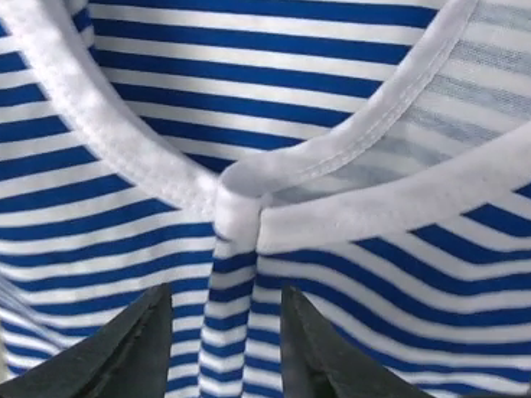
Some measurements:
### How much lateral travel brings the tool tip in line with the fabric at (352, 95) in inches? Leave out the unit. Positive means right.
1.3

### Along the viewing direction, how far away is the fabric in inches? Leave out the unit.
5.9

